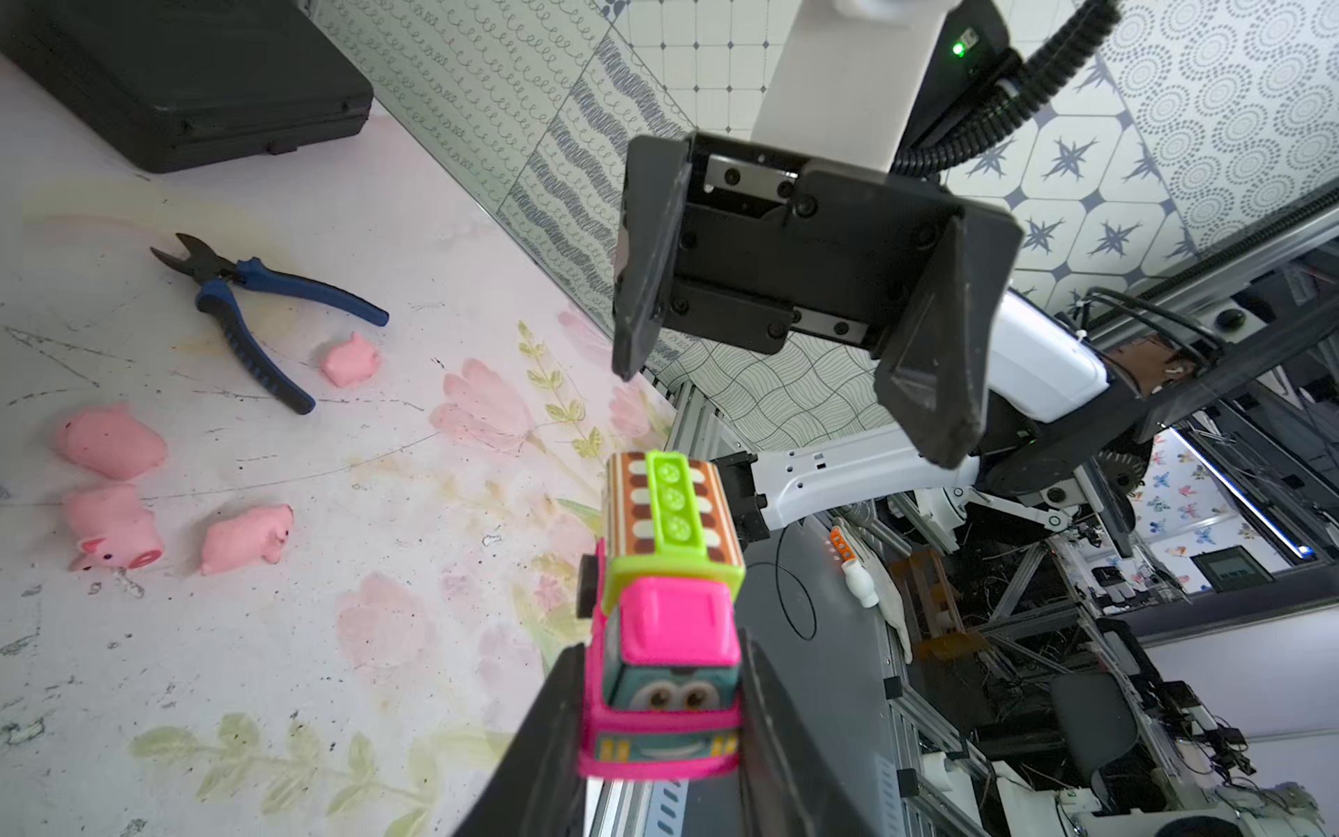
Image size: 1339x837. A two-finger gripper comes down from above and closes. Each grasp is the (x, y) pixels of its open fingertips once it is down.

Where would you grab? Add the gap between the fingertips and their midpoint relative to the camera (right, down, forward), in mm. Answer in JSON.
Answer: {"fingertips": [[168, 299], [264, 324]], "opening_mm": 53, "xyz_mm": [-331, -67, 352]}

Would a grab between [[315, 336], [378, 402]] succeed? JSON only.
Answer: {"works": true}

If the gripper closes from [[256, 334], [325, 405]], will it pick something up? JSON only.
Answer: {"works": false, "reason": "misses"}

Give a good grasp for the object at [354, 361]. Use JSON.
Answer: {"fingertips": [[326, 335], [374, 398]]}

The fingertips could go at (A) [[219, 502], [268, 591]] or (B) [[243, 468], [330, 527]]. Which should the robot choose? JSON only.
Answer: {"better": "A", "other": "slips"}

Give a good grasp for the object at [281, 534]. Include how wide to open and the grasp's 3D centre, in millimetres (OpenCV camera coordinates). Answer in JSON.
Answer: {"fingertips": [[236, 507], [255, 581]], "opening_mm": 47, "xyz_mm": [-262, 81, 297]}

